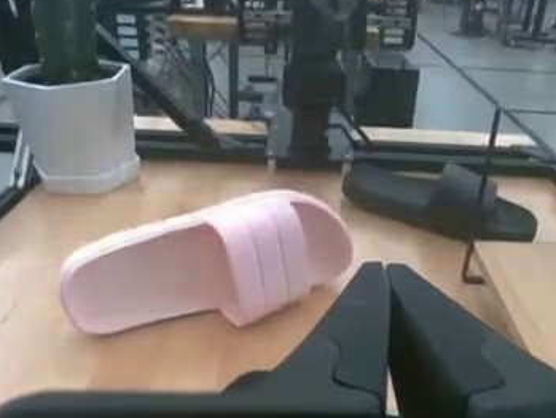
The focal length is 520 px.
The distance from the camera to the spot at pixel <115, 302> is 43.2 centimetres.
The spot at pixel <429, 278> sits 51.5 centimetres from the camera.
A string stretched from the spot at pixel <386, 107> to the spot at pixel <131, 205> would measure 204.3 centimetres.
The spot at pixel <491, 77> appears at a camera distance of 407.7 centimetres.
The camera is separated from the spot at pixel <142, 23> by 192.1 centimetres.
The z-distance from the camera to the spot at pixel <131, 205> is 63.9 centimetres.
Of the pair the spot at pixel <126, 152> and the spot at pixel <386, 107>, the one farther out is the spot at pixel <386, 107>.
Taking depth into account, the spot at pixel <142, 23> and the spot at pixel <126, 152> are 140.3 centimetres apart.
